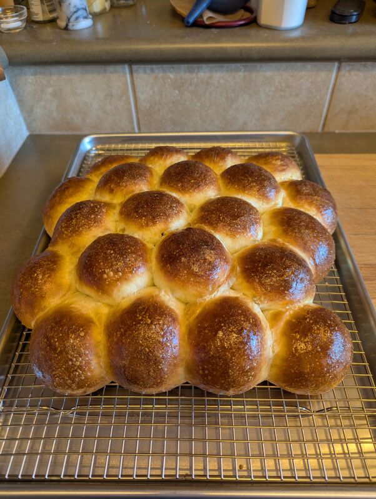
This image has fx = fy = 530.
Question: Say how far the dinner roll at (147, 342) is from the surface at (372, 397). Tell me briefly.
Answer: About 8.3 in, straight-line.

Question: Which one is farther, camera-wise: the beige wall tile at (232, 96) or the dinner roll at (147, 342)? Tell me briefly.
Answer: I think the beige wall tile.

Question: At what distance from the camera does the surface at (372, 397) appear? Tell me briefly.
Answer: It's 18.8 in away.

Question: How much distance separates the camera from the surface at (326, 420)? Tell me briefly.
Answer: About 18.2 in.

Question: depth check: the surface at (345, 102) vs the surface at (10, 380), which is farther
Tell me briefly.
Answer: The surface at (345, 102) is further.

